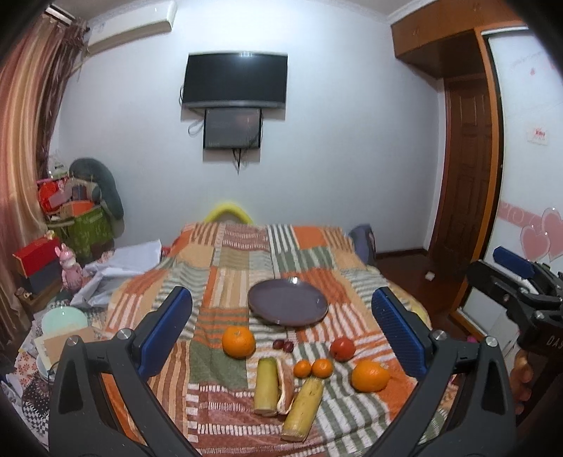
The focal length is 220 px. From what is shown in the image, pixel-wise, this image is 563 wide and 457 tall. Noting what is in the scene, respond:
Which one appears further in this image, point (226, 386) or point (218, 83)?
point (218, 83)

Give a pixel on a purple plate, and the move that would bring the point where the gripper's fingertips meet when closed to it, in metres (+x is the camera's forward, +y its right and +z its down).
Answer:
(288,303), offset (0.369, 0.013, 0.151)

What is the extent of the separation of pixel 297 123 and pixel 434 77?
1733mm

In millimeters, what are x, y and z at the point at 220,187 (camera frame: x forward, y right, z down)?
(1506, -448, -282)

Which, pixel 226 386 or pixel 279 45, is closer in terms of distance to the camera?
pixel 226 386

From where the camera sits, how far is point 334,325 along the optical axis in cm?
43.7

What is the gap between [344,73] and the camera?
137.5 centimetres

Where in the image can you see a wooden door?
(468, 190)

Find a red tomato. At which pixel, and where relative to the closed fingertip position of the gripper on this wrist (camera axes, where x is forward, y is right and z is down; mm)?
(342, 349), offset (208, 109, 189)

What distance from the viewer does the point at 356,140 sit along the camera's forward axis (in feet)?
5.18

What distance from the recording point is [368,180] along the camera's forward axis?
1.71 m

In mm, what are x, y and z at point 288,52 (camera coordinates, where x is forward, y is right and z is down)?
(1254, 45, -1322)

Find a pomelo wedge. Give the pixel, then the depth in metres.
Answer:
(286, 387), 0.250 metres

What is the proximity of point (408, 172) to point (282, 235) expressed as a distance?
1.60 metres

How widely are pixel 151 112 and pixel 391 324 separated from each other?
1.75 metres

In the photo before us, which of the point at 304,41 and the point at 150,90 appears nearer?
the point at 150,90

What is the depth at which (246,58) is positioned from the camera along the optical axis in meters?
1.17

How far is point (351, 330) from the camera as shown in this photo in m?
0.42

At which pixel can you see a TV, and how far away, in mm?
[235, 80], 1209 mm

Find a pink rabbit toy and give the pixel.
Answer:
(70, 267)

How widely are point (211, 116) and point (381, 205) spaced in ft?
5.20

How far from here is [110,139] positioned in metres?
1.18

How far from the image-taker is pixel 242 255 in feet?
2.34
